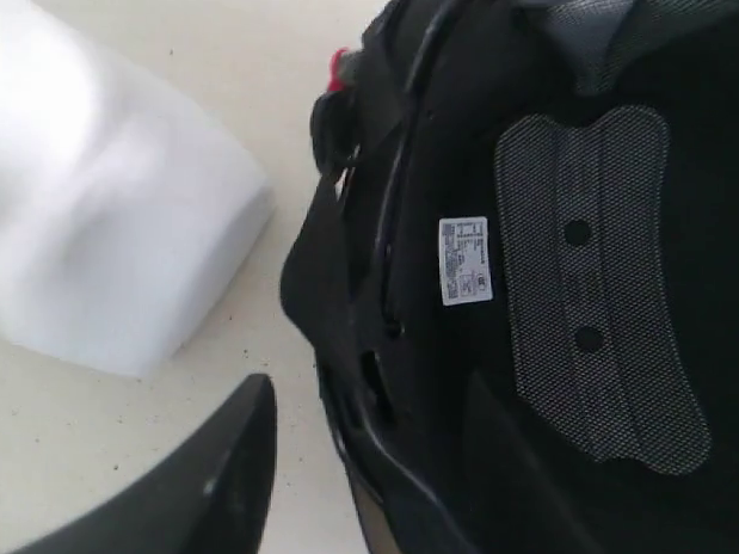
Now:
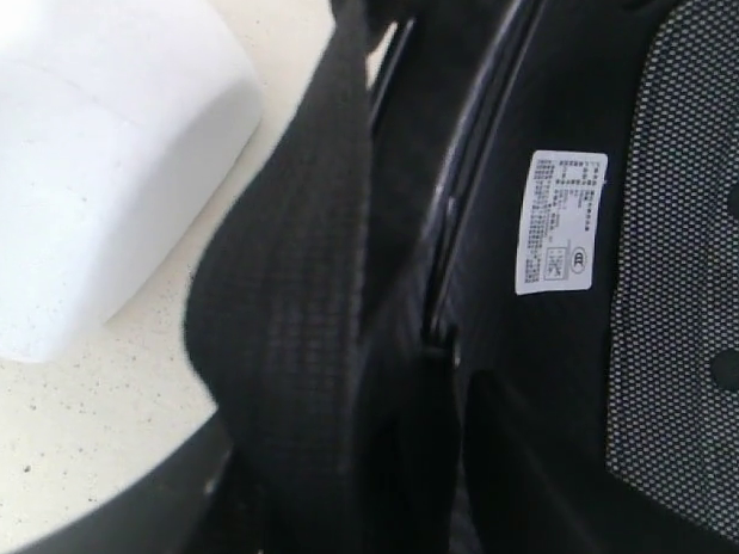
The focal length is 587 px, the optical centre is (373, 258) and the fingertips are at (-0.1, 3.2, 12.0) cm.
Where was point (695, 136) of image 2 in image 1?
[534, 200]
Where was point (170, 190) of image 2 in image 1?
[224, 257]
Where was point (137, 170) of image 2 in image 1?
[209, 243]
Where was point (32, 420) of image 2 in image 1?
[119, 431]
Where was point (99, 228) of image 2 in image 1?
[185, 282]
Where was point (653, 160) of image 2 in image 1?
[513, 217]
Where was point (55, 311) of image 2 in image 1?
[155, 339]
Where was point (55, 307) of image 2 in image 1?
[155, 336]
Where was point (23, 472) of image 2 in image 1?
[113, 470]
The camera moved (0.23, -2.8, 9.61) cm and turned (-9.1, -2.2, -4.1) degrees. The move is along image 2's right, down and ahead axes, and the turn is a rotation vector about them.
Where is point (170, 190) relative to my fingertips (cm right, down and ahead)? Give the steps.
Same point in image 1: (224, 257)
Lens distortion: small
Corrected for the turn = (224, 257) rotated by (9.1, 2.2, 4.1) degrees = (250, 153)
Shift in x = 250 - 170 = 80 px
Pixels from centre = 250 - 373 = -123 px
Depth = (focal length · move right - pixels from centre · move ahead) / shift = (587 · 0.23 - (-123) · 9.61) / 80 = (135.01 - (-1182.03)) / 80 = 1317.04 / 80 = 16.5 cm
Right of the camera = (x - centre x) · depth / focal length = (170 - 373) · 16.5 / 587 = -5.7 cm
Down from the camera = (y - centre y) · depth / focal length = (190 - 258) · 16.5 / 587 = -1.9 cm
Offset = (right, down, depth) - fingertips = (-5.7, -1.9, 16.5) - (-0.1, 3.2, 12.0) = (-5.6, -5.1, 4.5) cm
Between the fingers? no
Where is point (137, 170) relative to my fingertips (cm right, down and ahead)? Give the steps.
Same point in image 1: (209, 243)
Lens distortion: small
Corrected for the turn = (209, 243) rotated by (9.1, 2.2, 4.1) degrees = (235, 138)
Shift in x = 235 - 137 = 98 px
Pixels from centre = 235 - 373 = -138 px
Depth = (focal length · move right - pixels from centre · move ahead) / shift = (587 · 0.23 - (-138) · 9.61) / 98 = (135.01 - (-1326.18)) / 98 = 1461.19 / 98 = 14.9 cm
Right of the camera = (x - centre x) · depth / focal length = (137 - 373) · 14.9 / 587 = -6.0 cm
Down from the camera = (y - centre y) · depth / focal length = (170 - 258) · 14.9 / 587 = -2.2 cm
Offset = (right, down, depth) - fingertips = (-6.0, -2.2, 14.9) - (-0.1, 3.2, 12.0) = (-5.9, -5.4, 2.9) cm
Between the fingers? no
